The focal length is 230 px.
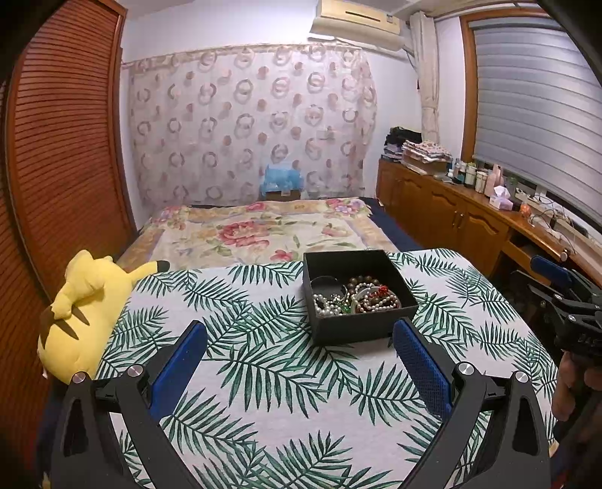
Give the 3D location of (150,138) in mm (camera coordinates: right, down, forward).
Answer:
(-1365, -1067, 1580)

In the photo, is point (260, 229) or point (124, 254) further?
point (260, 229)

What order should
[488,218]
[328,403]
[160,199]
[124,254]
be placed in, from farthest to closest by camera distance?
[160,199] > [488,218] > [124,254] > [328,403]

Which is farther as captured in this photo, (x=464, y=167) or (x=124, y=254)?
(x=464, y=167)

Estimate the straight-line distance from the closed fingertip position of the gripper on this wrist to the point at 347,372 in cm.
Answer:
15.6

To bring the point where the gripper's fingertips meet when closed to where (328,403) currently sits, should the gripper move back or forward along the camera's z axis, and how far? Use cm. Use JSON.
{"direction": "forward", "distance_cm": 7.5}

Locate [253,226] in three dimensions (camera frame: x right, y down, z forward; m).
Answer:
(-0.252, -0.160, 1.212)

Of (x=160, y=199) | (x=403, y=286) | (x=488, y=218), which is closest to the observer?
(x=403, y=286)

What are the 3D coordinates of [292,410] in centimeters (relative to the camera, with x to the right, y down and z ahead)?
(-0.8, 15.8, 19.9)

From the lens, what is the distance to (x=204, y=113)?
5.268ft

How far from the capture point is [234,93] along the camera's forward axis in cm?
157.2

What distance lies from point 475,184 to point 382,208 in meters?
0.829

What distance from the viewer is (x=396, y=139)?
1858mm

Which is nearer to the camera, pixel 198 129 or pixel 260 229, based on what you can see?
pixel 260 229

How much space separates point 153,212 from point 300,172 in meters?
1.521

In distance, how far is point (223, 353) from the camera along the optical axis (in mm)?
255

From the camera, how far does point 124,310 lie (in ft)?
0.955

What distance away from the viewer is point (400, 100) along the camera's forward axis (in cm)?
178.1

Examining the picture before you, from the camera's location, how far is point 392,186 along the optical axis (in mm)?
1991

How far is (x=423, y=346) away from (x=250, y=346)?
230 mm

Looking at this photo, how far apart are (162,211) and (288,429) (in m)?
1.489

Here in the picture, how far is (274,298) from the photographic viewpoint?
1.120ft

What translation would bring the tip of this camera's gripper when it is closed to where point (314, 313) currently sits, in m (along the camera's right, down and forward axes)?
(0.015, 0.030, 0.122)

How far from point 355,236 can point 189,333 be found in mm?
1103

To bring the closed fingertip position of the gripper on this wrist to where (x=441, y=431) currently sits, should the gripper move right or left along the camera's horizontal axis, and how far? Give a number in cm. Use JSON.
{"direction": "right", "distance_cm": 3.8}

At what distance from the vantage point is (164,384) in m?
0.063

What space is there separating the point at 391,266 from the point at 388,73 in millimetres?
2352
